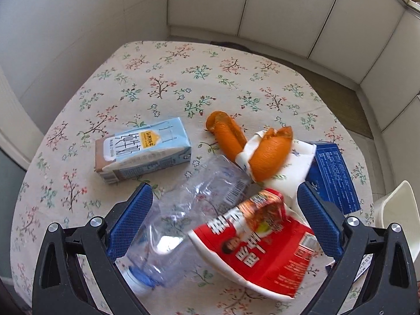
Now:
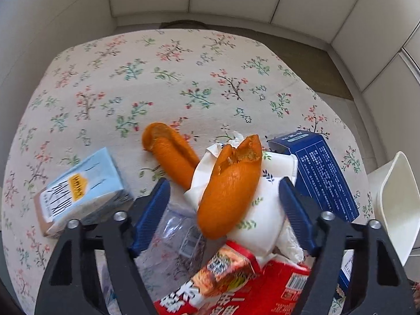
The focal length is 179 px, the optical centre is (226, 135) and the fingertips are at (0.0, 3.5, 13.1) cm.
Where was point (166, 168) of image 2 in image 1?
[221, 144]
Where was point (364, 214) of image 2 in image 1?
[366, 220]
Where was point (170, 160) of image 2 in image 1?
[226, 138]
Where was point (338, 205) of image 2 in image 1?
[344, 194]
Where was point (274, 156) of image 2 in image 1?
[300, 142]
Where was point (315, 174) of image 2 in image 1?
[328, 167]
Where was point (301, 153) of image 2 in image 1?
[319, 151]
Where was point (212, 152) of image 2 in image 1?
[260, 134]
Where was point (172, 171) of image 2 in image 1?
[226, 146]
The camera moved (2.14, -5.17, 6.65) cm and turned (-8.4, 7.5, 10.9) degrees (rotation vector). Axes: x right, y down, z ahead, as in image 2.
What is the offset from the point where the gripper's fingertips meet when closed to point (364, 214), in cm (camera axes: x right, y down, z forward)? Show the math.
In image 1: (366, 220)
Lens distortion: too large to triangulate
Estimated depth ≈ 18.7 cm
Right of the camera ≈ 20.8 cm
Down from the camera ≈ 11.9 cm
Offset = (right, down, depth) - fingertips = (20.8, 11.9, 18.7) - (0.0, 3.5, 13.1) = (20.8, 8.4, 5.6) cm
If I closed now, would that point be between the fingertips? no
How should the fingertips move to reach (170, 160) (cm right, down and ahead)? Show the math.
In image 1: (226, 138)
Lens distortion: small
With the camera's turn undone = (226, 138) rotated by (8.4, -7.5, -10.9) degrees = (200, 114)
Parallax in y = 114 - 160 = -46 px
Pixels from centre = 114 - 135 = -21 px
Depth = (focal length · move down - pixels from centre · move ahead) / parallax = (179 · (-5.17) - (-21) · 6.65) / (-46) = (-925.43 - (-139.65)) / (-46) = -785.78 / (-46) = 17.1 cm
Right of the camera ≈ -5.5 cm
Down from the camera ≈ 2.5 cm
Offset = (right, down, depth) - fingertips = (-5.5, 2.5, 17.1) - (0.0, 3.5, 13.1) = (-5.5, -1.0, 4.0) cm
If I closed now, would that point be between the fingertips? no
